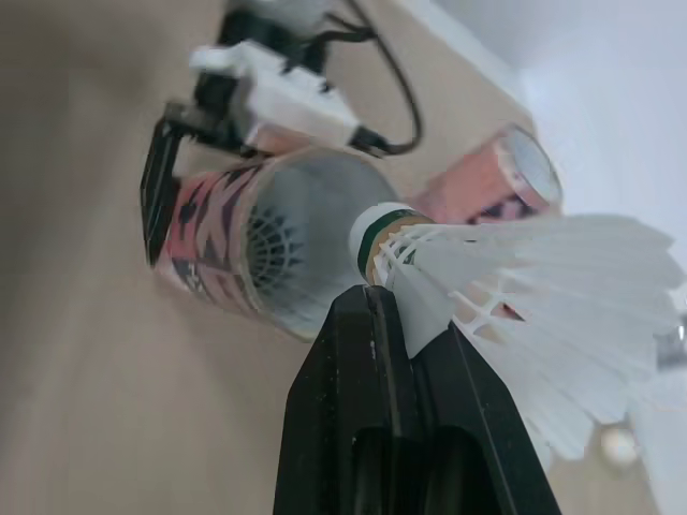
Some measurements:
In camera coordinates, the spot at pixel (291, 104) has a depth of 16.5 cm.
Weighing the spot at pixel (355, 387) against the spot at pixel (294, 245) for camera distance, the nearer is the spot at pixel (355, 387).
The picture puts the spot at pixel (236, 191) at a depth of 14.1 cm.
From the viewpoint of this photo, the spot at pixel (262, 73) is 16.8 cm away.
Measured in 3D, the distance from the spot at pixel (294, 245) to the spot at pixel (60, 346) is 13.2 cm.
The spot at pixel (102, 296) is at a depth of 22.2 cm.
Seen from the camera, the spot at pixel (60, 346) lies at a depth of 20.2 cm.
